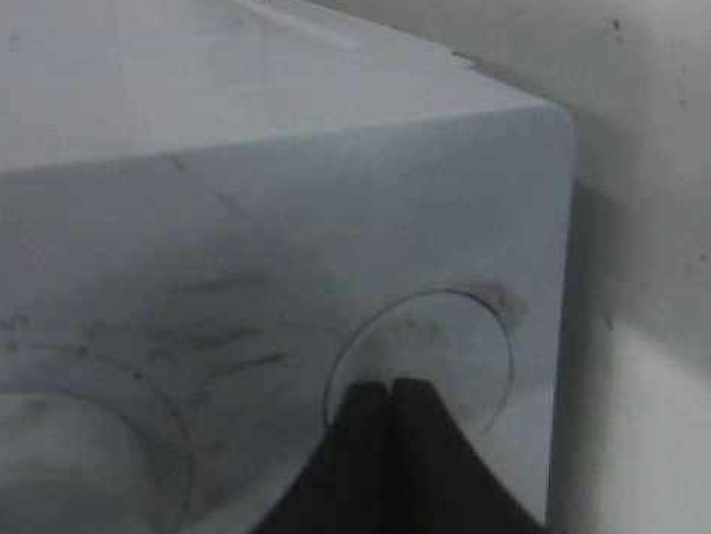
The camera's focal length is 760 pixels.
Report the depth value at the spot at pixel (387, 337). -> That's 121 mm.
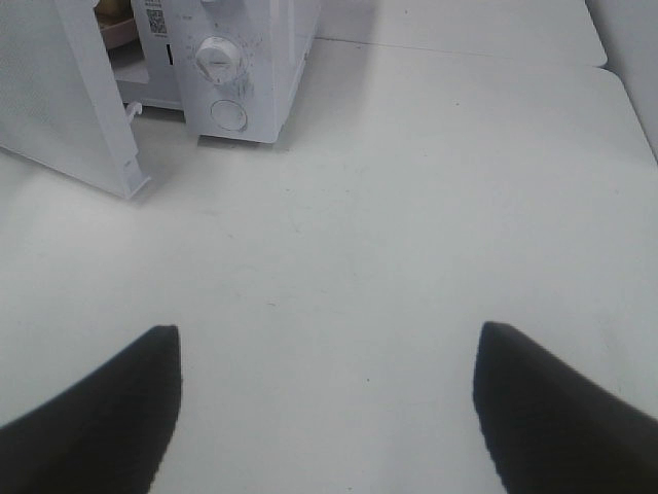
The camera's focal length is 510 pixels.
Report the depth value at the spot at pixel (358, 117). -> That's 579 mm.
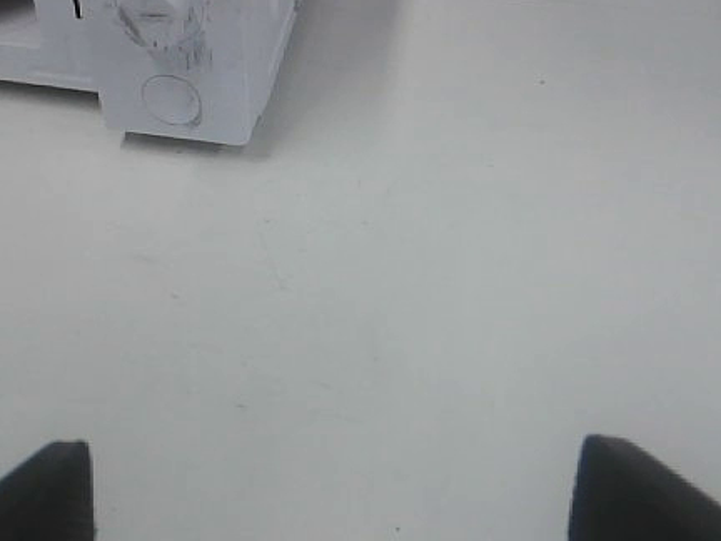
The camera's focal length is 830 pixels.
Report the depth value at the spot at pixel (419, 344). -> That's 444 mm.
